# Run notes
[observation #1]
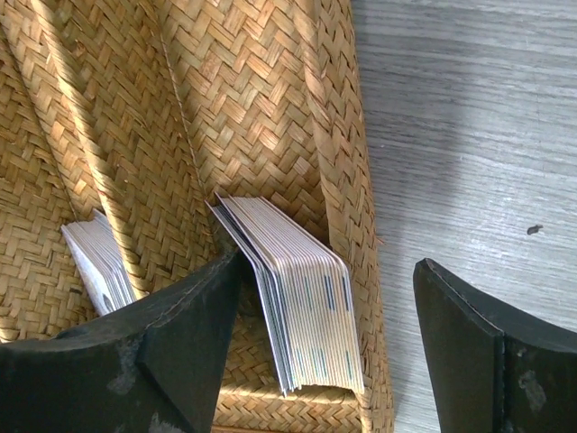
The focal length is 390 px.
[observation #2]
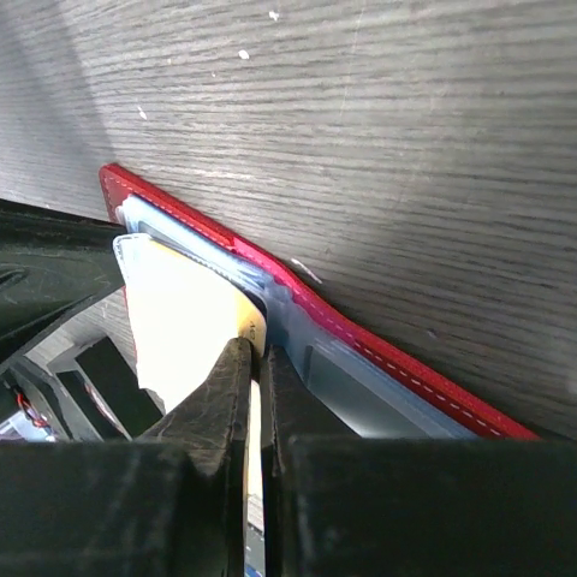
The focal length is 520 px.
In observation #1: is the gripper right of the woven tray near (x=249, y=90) yes
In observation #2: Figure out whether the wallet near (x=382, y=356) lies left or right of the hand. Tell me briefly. Right, judging by the image.
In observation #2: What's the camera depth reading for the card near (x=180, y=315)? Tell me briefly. Roughly 17.4 cm.
